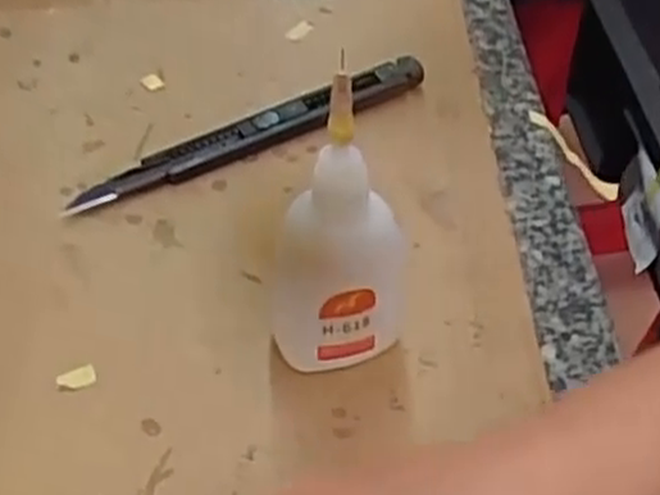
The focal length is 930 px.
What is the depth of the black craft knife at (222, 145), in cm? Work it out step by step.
Edges: (65, 211), (423, 66)
Actual size parallel to the image plane ~ 15.7 cm
Apparent size = sqrt((423 - 65)**2 + (211 - 66)**2) = 386 px
Depth = focal length * actual size / apparent size = 930 * 15.7 / 386 = 37.8 cm
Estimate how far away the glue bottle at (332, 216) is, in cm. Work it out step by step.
Edges: (342, 51), (325, 373)
Actual size parallel to the image plane ~ 9.8 cm
Apparent size = sqrt((342 - 325)**2 + (373 - 51)**2) = 322 px
Depth = focal length * actual size / apparent size = 930 * 9.8 / 322 = 28.3 cm
